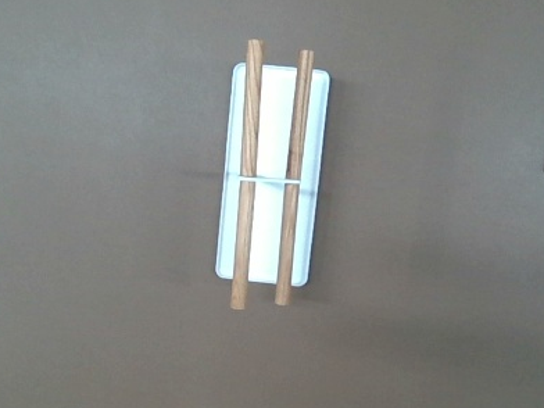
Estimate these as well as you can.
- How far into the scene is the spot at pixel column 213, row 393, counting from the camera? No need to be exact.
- 63cm.
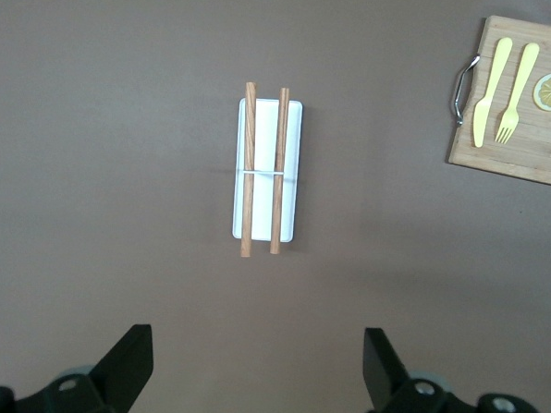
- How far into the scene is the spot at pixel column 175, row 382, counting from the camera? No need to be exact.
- 67cm.
